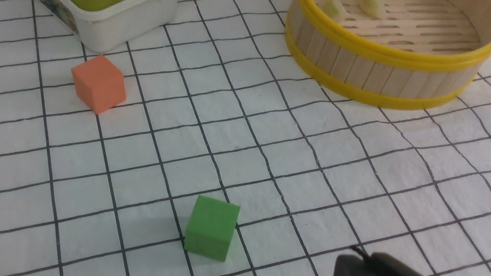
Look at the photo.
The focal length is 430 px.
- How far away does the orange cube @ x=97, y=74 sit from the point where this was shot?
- 43.5cm
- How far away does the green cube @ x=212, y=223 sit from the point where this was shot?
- 34.5cm
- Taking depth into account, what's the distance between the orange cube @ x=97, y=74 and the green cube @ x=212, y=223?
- 20.1cm
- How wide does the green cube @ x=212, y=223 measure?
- 3.6cm
